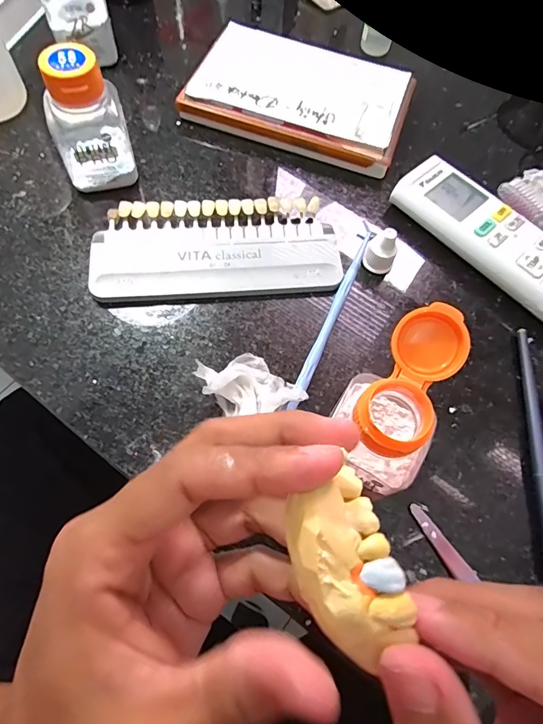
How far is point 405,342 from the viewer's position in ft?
0.588

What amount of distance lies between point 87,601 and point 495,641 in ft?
0.348

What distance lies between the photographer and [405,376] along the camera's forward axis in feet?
0.572

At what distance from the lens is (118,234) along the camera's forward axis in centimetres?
26.7

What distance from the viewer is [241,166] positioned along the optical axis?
0.303 meters

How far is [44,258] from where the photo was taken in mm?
260

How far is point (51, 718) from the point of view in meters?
0.119

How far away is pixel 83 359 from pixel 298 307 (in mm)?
125

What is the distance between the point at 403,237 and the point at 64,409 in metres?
0.232

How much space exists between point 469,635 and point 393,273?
21.3 cm

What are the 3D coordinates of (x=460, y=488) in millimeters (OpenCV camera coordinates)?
(96, 65, 221)

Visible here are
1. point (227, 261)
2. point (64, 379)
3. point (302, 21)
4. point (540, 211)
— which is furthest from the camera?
point (302, 21)

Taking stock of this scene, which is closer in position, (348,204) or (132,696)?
(132,696)

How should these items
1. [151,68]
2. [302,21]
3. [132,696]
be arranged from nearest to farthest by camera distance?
[132,696] < [151,68] < [302,21]

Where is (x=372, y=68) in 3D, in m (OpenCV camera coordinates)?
(0.076, -0.220, 0.325)

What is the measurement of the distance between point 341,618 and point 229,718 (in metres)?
0.035

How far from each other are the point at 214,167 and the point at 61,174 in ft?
0.332

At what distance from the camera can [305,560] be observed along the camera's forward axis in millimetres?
115

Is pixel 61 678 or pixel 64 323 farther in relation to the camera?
pixel 64 323

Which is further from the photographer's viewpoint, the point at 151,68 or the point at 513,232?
the point at 151,68

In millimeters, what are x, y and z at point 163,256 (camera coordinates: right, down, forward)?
(-65, -64, 260)

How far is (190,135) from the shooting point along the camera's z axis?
1.024 ft

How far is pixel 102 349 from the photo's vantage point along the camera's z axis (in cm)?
23.9
